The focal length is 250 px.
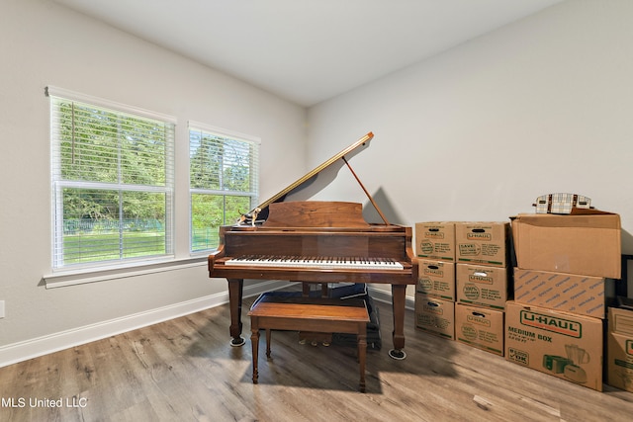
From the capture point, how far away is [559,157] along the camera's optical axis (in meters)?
2.00

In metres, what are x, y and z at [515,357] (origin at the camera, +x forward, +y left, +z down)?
(1.76, -1.41, 1.03)

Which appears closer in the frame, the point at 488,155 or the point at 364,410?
the point at 364,410

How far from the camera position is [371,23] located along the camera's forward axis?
86.5 inches

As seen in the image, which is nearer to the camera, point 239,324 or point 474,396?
point 474,396

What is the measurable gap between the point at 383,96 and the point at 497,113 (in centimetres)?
125

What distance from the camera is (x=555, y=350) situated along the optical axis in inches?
63.3

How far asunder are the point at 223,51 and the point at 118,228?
2.02 m

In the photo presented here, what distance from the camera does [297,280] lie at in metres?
1.69

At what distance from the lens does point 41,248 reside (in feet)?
6.26

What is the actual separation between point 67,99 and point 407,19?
2.89m

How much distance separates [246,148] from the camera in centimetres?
323

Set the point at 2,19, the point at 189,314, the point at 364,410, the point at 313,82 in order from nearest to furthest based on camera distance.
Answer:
the point at 364,410 < the point at 2,19 < the point at 189,314 < the point at 313,82

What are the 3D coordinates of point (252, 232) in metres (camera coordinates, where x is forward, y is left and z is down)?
(1.90, 0.49, 0.17)

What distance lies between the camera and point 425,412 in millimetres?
1327

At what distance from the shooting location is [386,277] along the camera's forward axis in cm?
160

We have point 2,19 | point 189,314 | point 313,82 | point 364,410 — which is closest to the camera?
point 364,410

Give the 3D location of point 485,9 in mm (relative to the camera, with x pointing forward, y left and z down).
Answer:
(2035, -1379, -1650)

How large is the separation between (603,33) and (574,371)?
2.36m

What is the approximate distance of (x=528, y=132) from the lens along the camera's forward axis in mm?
2127

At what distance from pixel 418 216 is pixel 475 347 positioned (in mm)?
1306

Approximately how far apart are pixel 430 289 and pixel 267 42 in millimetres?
2777
